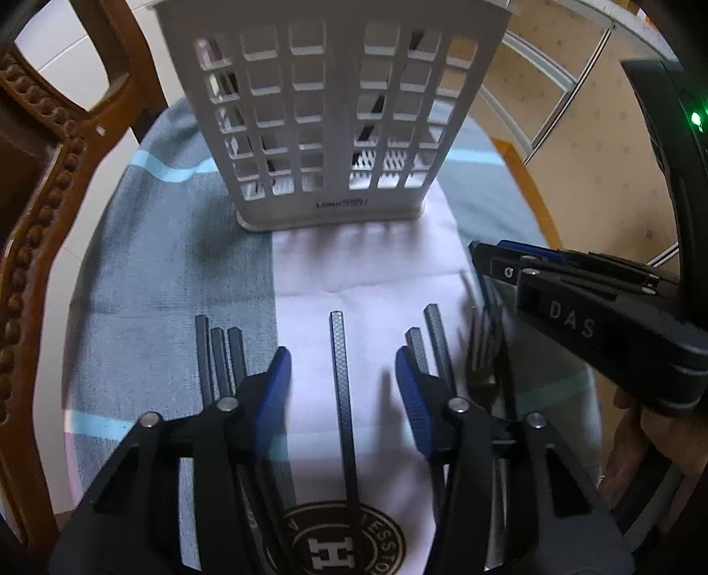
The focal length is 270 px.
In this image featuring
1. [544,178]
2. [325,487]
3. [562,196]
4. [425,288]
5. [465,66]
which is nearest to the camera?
[465,66]

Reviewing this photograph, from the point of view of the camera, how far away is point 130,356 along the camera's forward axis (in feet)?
0.40

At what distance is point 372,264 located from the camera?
0.517ft

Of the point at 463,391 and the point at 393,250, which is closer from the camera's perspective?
the point at 463,391

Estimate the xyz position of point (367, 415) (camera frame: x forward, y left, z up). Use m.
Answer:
(0.124, -0.013, -0.065)

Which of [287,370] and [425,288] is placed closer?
[287,370]

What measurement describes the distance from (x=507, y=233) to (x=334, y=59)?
0.16 m

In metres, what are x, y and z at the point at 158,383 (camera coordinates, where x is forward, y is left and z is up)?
(0.120, 0.103, -0.055)

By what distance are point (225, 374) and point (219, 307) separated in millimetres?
38

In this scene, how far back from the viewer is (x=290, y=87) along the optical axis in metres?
0.09

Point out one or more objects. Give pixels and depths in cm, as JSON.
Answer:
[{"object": "single chopstick", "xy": [341, 398], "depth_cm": 12.7}, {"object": "grey slotted utensil holder", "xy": [331, 120], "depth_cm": 11.2}]

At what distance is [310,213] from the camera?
0.17m

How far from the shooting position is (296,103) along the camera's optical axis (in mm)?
100

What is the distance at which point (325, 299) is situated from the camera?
0.484ft

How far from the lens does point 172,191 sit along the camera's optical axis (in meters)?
0.17

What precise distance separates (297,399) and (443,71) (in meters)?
0.17

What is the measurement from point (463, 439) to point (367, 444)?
70 millimetres

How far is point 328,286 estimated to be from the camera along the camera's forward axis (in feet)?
0.49
